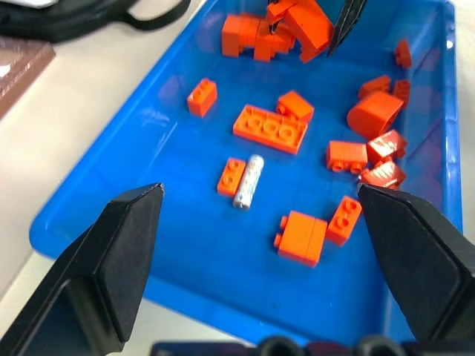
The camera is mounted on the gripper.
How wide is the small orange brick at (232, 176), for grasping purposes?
~15mm
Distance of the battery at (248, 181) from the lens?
~223mm
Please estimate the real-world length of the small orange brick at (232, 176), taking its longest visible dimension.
~30mm
